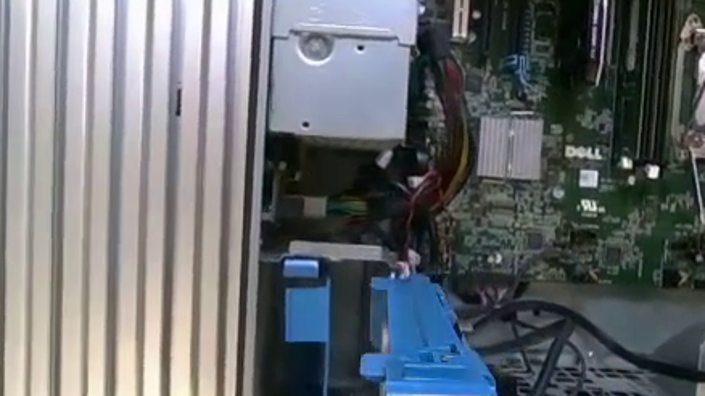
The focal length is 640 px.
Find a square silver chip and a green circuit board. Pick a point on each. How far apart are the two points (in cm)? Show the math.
Square silver chip: pixel (509, 139), depth: about 44.0 cm
Green circuit board: pixel (623, 227), depth: about 45.6 cm
Difference across the image: about 10.5 cm
Depth difference = 45.6 - 44.0 = 1.6 cm
Straight-line distance = sqrt(difference across the image^2 + depth difference^2) = sqrt(10.5^2 + 1.6^2) = 10.6 cm
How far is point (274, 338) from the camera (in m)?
0.330
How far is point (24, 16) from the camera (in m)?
0.445
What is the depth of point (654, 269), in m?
0.459
